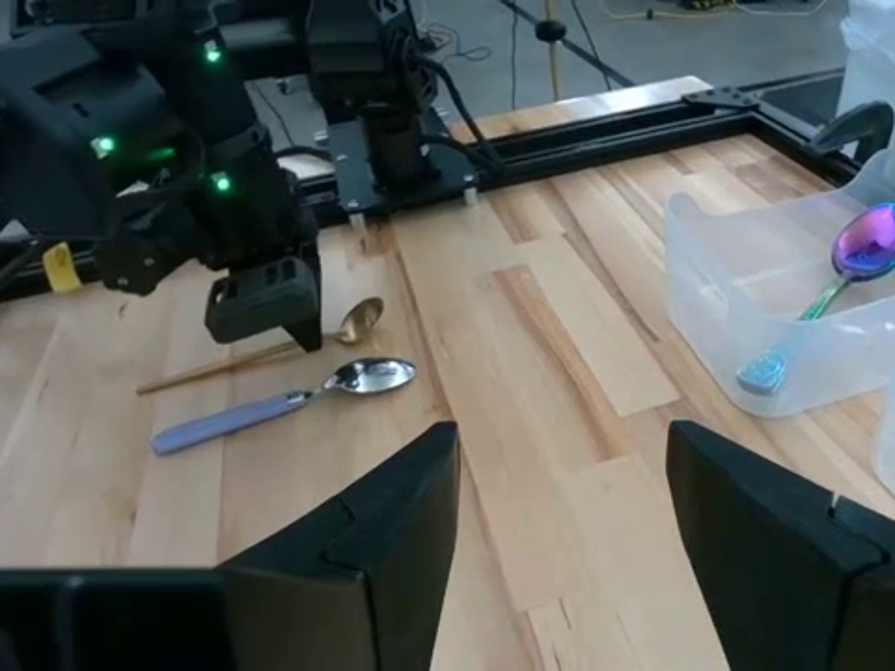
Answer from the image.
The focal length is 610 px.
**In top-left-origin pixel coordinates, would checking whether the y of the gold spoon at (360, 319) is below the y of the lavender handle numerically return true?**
Yes

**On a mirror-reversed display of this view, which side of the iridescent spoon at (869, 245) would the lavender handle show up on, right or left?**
Right

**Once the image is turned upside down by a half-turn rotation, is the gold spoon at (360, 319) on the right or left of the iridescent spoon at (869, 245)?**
Right

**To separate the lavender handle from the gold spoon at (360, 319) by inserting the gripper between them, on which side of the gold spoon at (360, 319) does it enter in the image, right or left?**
Left

